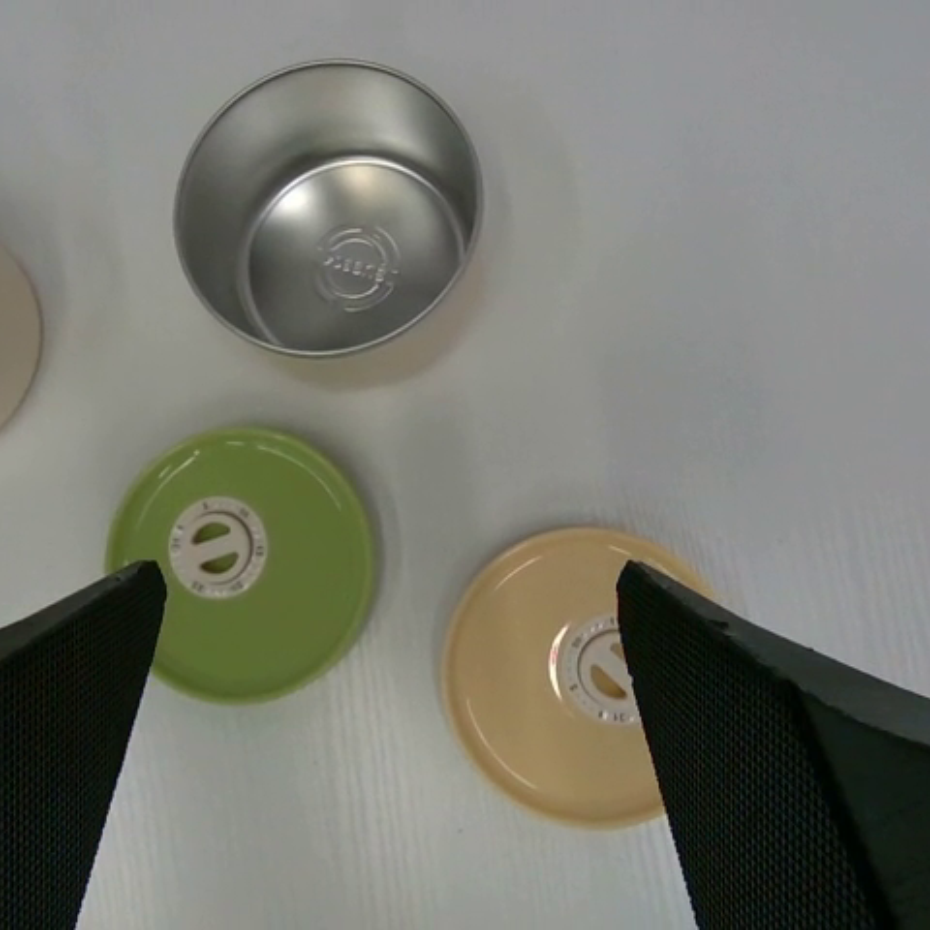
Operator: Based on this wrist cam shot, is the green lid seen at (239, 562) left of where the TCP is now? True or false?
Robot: true
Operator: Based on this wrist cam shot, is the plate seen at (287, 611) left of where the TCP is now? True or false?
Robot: true
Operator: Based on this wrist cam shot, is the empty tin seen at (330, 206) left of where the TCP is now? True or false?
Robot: true
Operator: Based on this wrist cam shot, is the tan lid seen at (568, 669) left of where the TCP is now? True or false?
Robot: false
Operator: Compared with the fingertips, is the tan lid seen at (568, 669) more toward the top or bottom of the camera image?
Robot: bottom
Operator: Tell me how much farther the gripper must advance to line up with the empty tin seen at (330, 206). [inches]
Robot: 8.9
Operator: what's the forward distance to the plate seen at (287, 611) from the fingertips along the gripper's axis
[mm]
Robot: 77
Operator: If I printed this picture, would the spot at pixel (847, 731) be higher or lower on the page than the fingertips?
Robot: lower
